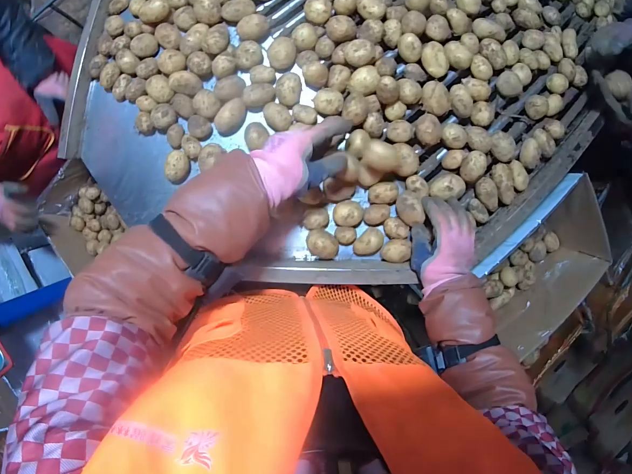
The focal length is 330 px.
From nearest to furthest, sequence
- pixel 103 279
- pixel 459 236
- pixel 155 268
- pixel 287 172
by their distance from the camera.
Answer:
pixel 103 279 → pixel 155 268 → pixel 287 172 → pixel 459 236

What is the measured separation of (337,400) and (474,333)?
284 millimetres

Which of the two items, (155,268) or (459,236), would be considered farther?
(459,236)

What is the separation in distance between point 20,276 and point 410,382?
999mm

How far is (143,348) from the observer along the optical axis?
0.256 metres

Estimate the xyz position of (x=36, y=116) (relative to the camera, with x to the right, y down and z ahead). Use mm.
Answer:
(-591, -247, 484)

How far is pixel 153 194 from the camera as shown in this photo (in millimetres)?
542

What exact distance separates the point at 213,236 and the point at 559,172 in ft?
1.878

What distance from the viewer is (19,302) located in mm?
614

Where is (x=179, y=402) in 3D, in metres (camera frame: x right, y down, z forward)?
(-0.088, 0.115, 0.192)

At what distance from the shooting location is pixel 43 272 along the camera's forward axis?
0.719 meters

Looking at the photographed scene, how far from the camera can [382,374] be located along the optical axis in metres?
0.256

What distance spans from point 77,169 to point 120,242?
0.532 metres

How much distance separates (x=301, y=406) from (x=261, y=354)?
0.276 ft

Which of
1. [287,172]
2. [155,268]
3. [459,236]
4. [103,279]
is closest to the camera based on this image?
[103,279]

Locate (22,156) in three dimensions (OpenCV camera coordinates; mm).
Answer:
(-652, -165, 509)

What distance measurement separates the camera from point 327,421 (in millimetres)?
194

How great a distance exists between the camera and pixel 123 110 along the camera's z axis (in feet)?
1.690

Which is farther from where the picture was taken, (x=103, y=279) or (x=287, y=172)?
(x=287, y=172)

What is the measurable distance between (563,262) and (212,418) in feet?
2.843

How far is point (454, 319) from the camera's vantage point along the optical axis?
0.428 meters

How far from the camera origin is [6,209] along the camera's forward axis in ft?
1.552

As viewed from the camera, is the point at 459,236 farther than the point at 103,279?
Yes
